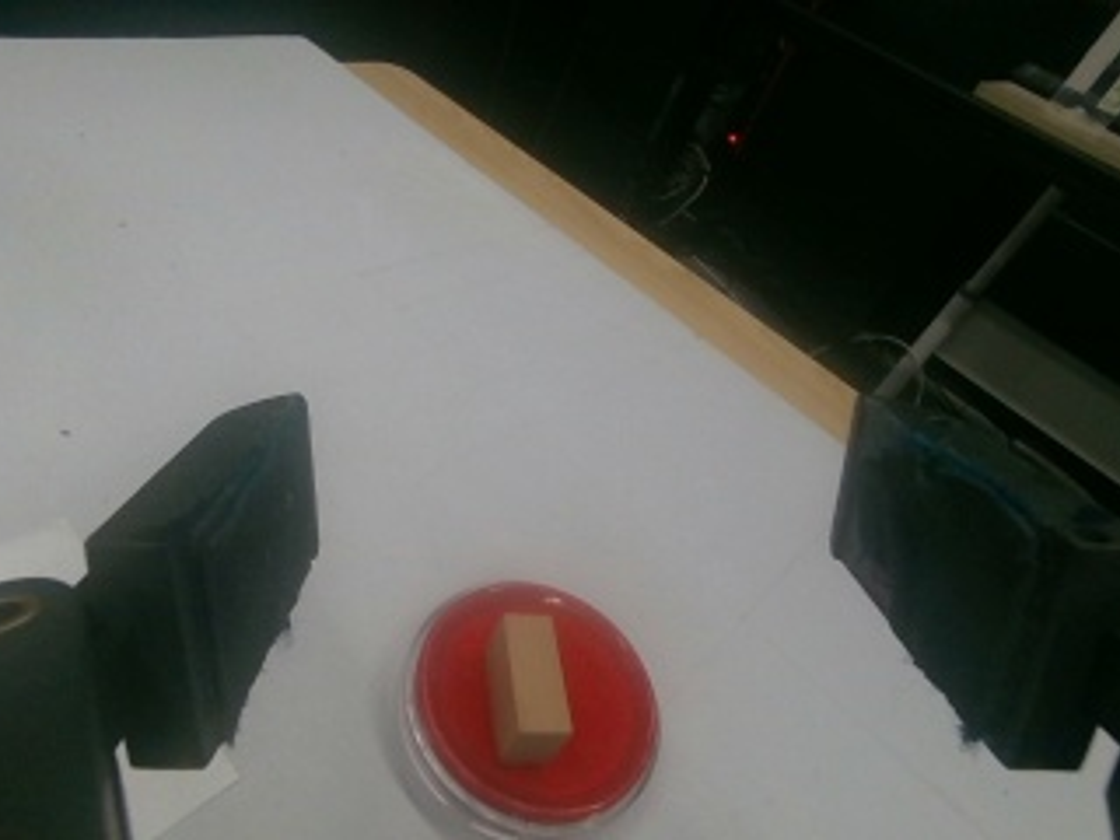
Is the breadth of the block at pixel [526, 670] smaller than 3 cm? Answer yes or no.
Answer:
yes
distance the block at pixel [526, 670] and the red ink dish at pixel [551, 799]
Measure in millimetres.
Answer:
36 mm
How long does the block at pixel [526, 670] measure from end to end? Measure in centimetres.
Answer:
4 cm
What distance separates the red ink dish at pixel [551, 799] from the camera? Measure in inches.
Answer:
8 in
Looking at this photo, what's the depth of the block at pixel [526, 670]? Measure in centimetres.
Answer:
21 cm
